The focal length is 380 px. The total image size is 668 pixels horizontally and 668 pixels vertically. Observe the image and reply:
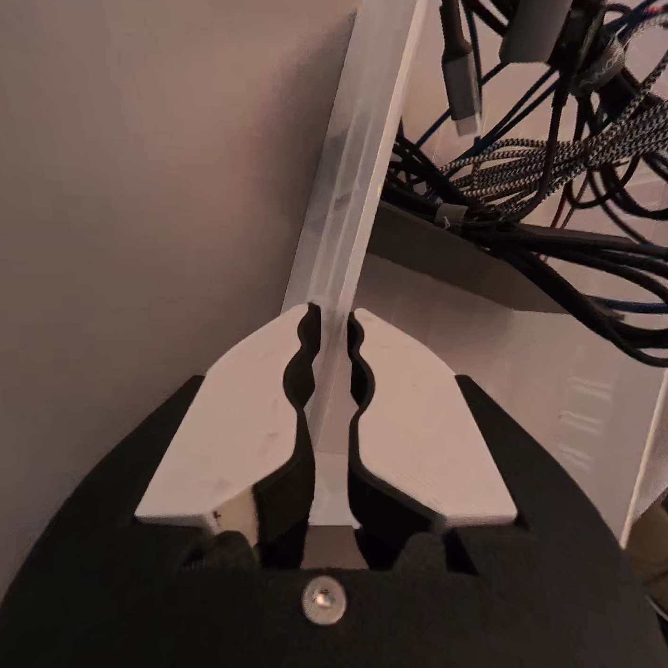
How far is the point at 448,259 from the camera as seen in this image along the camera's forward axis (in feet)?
0.714

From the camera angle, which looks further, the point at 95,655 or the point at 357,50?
the point at 357,50

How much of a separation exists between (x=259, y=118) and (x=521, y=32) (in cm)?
13.1

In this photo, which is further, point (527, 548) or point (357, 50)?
point (357, 50)

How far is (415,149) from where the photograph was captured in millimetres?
201

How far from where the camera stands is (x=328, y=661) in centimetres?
4.4

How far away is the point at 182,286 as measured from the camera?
197mm

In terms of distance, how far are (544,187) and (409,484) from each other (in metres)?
0.152

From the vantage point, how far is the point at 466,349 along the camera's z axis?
0.902 ft

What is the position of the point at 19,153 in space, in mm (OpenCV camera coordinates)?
(-135, -78, 164)

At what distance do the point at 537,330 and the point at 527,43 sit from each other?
0.707 feet

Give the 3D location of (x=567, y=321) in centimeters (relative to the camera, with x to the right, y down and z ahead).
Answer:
(17.9, -1.0, 28.9)

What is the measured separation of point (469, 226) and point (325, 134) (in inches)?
4.13

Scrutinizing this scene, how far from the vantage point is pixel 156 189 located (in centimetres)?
18.7

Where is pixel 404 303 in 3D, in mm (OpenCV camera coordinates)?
(46, -21, 248)

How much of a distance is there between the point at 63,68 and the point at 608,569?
24.7cm

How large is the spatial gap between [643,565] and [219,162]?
1.861 ft

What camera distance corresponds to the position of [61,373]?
0.586 feet

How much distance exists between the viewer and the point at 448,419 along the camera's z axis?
82 millimetres

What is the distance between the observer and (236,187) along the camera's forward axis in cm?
20.3
